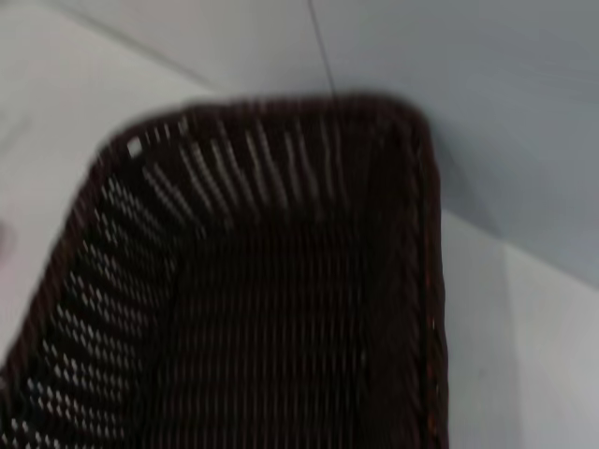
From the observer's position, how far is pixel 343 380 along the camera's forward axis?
1.234 ft

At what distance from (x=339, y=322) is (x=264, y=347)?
56 millimetres

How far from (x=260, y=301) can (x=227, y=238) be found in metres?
0.071

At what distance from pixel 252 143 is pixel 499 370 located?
8.80 inches

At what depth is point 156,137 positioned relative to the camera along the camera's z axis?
0.402m

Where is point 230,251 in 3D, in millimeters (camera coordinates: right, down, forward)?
(-61, 21, 460)

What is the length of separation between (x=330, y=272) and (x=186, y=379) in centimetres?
12.8

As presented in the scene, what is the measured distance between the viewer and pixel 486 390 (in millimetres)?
358

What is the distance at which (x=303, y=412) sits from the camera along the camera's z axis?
37.0 centimetres

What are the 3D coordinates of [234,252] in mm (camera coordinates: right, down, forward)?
(-58, 21, 458)

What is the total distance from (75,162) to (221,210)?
197 mm

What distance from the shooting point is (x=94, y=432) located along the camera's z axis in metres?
0.363

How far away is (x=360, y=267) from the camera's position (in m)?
0.422

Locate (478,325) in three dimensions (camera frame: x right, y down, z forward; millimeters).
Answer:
(116, 67, 382)

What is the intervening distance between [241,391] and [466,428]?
0.147 meters

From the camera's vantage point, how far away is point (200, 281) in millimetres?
448

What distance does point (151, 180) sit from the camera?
425mm

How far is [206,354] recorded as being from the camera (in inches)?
16.14
